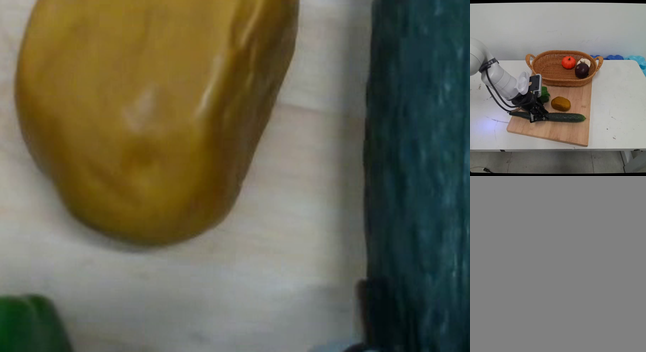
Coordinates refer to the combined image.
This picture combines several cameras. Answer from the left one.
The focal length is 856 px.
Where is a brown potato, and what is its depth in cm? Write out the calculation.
Position in the image: (157, 61)
Opposite edges: (36, 4), (275, 96)
Size in the image = sqrt((275 - 36)^2 + (96 - 4)^2) = 256 px
Real size ≈ 6.2 cm
Depth = focal length * real size / size in the image = 856 * 6.2 / 256 = 20.7 cm
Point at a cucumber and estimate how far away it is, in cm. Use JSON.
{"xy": [447, 173], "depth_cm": 19.0}
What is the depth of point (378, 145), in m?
0.199
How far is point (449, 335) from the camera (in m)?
0.187
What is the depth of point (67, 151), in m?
0.192
